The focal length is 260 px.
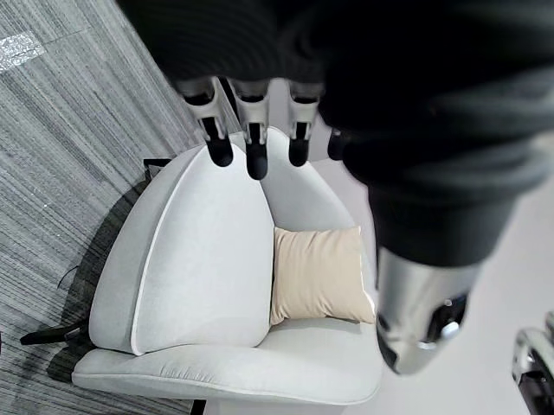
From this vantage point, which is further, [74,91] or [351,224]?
[351,224]

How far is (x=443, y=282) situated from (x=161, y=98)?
4.157 feet

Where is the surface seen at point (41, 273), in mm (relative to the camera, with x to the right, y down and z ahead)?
(-584, 142, 623)

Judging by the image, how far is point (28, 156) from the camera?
62.5 centimetres

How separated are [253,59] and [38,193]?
828 mm

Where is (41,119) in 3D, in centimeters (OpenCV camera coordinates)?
(-61.9, -24.1, 65.9)

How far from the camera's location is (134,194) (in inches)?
35.36

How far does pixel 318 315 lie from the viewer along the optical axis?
833mm

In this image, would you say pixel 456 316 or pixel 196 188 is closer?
pixel 456 316

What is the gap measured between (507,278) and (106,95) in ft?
4.941

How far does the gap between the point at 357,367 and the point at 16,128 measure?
3.493 ft

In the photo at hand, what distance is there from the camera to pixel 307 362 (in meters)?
0.588

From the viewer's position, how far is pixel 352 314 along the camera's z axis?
2.746 ft

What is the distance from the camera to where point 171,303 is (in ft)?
1.604

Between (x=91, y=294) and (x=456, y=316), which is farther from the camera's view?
(x=91, y=294)

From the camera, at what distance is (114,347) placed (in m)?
0.463

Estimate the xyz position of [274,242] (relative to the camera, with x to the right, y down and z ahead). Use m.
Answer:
(-0.038, 0.099, 0.934)

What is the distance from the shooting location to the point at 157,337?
466mm

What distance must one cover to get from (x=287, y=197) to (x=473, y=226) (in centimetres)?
88.7

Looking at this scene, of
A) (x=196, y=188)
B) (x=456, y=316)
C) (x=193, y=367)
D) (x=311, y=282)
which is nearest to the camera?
(x=456, y=316)

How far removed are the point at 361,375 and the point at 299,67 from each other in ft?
2.814

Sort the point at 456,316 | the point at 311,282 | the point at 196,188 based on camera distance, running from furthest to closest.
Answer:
the point at 311,282 > the point at 196,188 > the point at 456,316

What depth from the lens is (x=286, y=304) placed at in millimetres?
816
